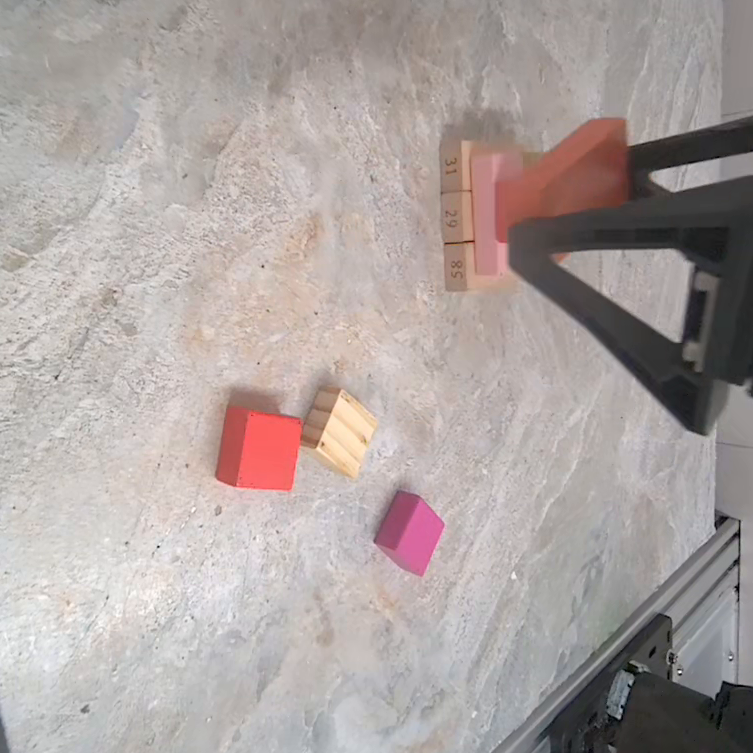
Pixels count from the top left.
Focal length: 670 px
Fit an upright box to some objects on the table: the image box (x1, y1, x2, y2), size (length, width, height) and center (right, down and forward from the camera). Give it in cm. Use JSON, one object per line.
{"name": "red cube", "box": [216, 406, 303, 491], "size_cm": [2.9, 2.9, 1.6], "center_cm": [-5.0, 2.7, 28.1]}

